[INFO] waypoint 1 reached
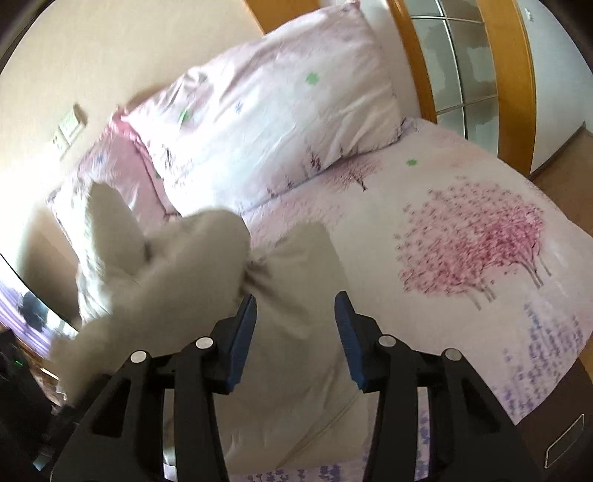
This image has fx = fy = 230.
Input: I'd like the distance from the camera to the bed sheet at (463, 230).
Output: 22.5 cm
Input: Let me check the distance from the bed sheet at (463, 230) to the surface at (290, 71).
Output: 35.2 cm
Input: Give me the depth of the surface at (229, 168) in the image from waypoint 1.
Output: 38.4 cm
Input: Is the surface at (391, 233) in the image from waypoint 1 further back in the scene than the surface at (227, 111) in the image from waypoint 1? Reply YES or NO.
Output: NO
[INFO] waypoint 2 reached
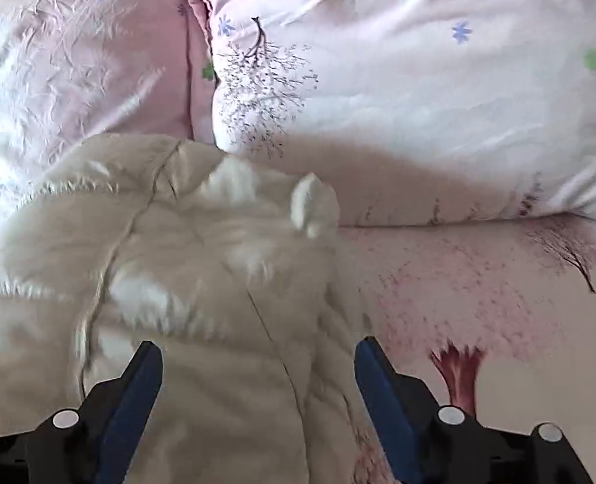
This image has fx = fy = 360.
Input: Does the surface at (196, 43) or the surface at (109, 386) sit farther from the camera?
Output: the surface at (196, 43)
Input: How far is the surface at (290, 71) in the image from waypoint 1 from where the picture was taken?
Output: 30.2 cm
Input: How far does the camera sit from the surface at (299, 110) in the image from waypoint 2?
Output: 31.7 cm
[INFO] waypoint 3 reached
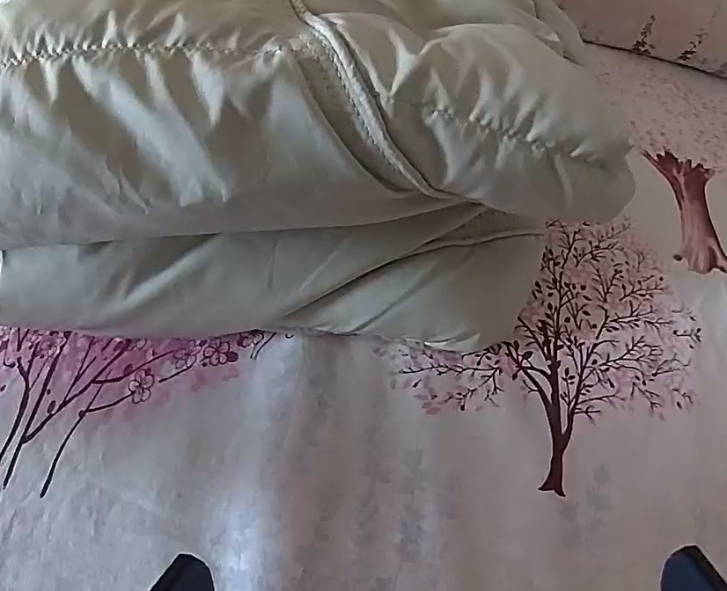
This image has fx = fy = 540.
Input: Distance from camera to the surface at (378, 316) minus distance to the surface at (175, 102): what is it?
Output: 6.5 cm
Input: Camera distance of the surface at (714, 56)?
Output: 32.2 cm
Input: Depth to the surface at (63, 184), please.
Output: 10.0 cm
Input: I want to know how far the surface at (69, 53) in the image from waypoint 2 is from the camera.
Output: 38.0 cm
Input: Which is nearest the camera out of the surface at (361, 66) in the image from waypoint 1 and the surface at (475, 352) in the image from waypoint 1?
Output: the surface at (475, 352) in the image from waypoint 1
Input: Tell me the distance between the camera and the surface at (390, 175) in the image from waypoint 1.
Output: 35.4 cm
